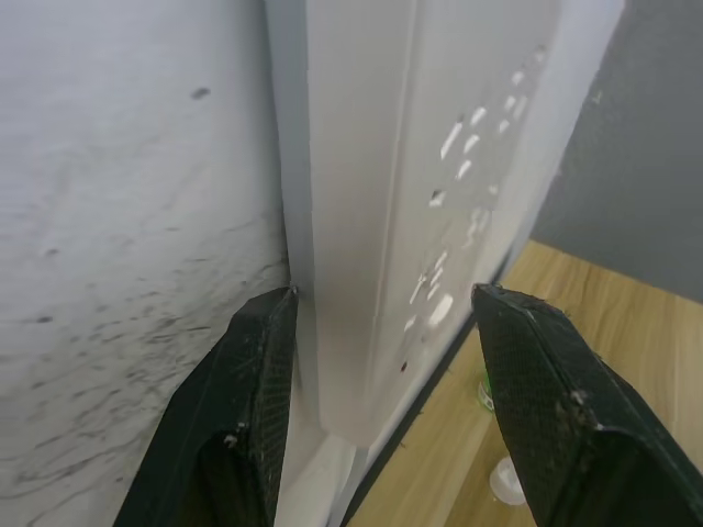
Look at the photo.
i need the depth for point (281, 155)
=> 8 centimeters
i need the depth for point (359, 284)
=> 9 centimeters
i need the depth for point (154, 387)
=> 9 centimeters
i need the depth for point (185, 101)
=> 7 centimeters
i need the depth for point (353, 421)
=> 13 centimeters
i need the depth for point (441, 200)
=> 11 centimeters
what depth is point (136, 324) at
=> 8 centimeters
Give the 3D distance separating point (136, 324) and point (441, 200).
=> 7 centimeters
